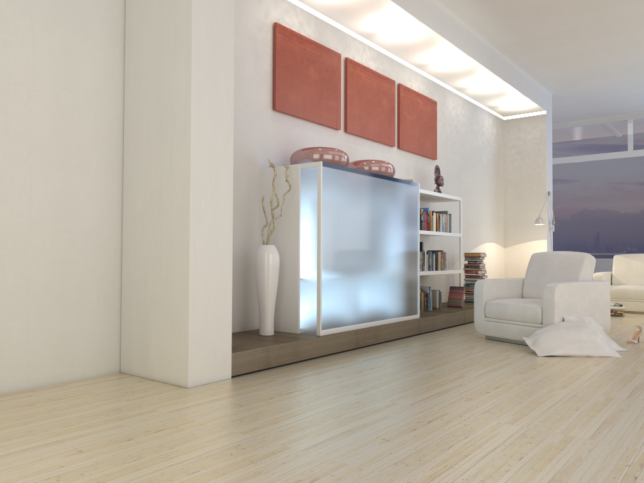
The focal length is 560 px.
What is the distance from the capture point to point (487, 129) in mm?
9111

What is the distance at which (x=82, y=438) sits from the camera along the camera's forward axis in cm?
244

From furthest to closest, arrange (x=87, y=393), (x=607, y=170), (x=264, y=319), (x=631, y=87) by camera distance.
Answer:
(x=607, y=170) → (x=631, y=87) → (x=264, y=319) → (x=87, y=393)

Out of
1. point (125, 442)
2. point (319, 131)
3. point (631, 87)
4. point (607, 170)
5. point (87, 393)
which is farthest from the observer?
point (607, 170)

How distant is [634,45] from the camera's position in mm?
7322

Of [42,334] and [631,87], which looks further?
[631,87]

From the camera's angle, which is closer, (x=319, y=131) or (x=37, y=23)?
(x=37, y=23)

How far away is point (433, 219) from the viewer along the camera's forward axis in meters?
6.65

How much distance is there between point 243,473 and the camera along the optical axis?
205 centimetres

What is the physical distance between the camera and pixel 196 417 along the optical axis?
2757mm

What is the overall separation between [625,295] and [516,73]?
355cm

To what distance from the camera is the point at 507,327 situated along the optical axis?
5175mm

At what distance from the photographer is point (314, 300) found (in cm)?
447

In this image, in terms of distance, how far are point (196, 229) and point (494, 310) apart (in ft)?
10.3

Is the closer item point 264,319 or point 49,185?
point 49,185

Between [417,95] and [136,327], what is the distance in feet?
16.0

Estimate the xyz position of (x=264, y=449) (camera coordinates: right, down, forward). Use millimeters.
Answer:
(-238, 860, 2307)

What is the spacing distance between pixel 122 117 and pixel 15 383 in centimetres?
183

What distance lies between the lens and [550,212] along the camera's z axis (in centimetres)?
928

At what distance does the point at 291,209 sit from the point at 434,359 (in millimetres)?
1663

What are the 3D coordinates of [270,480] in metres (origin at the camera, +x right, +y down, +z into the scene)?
(-0.18, 0.85, 1.98)

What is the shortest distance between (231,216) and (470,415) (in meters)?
1.89

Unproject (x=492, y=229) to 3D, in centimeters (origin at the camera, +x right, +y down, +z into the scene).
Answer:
(281, -20, 921)
